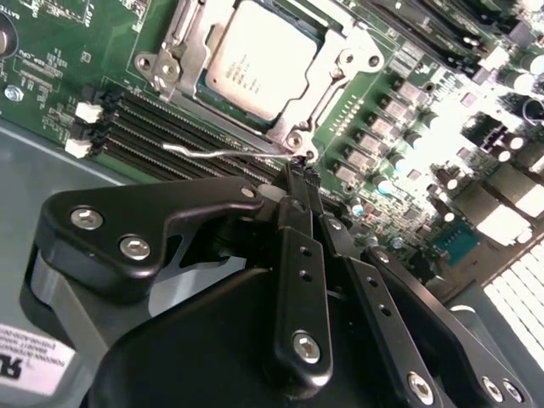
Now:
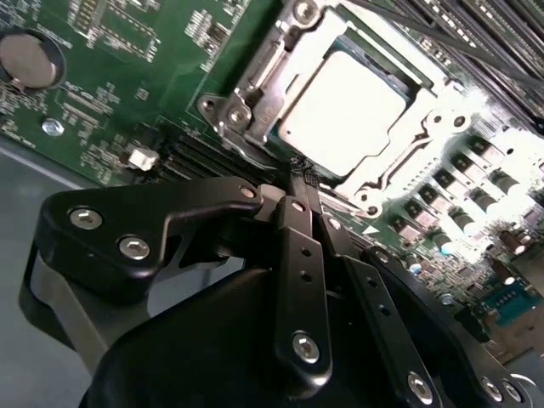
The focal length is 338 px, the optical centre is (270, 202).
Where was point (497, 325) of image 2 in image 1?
[448, 265]
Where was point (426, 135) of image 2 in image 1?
[343, 76]
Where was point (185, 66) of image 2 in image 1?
[119, 28]
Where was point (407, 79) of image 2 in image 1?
[315, 22]
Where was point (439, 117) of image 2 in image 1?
[351, 57]
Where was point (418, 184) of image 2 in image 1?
[347, 125]
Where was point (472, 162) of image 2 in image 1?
[391, 100]
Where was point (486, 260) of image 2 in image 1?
[429, 200]
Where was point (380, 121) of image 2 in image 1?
[296, 65]
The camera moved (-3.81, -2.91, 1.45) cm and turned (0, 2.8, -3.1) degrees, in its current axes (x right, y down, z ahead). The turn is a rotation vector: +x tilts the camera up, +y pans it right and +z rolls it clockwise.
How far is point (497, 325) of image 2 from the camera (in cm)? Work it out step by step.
Same point in image 1: (448, 265)
Lens distortion: small
With the camera's turn undone = (448, 265) rotated by (0, -2.8, 3.1) degrees = (424, 272)
Parallax in x = 424 - 497 = -73 px
Pixels from centre = 424 - 270 = 154 px
Depth = (focal length * move right - pixels from centre * move ahead) / parallax = (338 * (-3.81) - 154 * 1.45) / (-73) = (-1287.78 - 223.3) / (-73) = -1511.08 / (-73) = 20.7 cm
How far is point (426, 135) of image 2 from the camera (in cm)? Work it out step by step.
Same point in image 1: (343, 76)
Lens distortion: small
With the camera's turn undone = (343, 76) rotated by (0, -2.8, 3.1) degrees = (332, 81)
Parallax in x = 332 - 426 = -94 px
Pixels from centre = 332 - 270 = 62 px
Depth = (focal length * move right - pixels from centre * move ahead) / parallax = (338 * (-3.81) - 62 * 1.45) / (-94) = (-1287.78 - 89.9) / (-94) = -1377.68 / (-94) = 14.7 cm
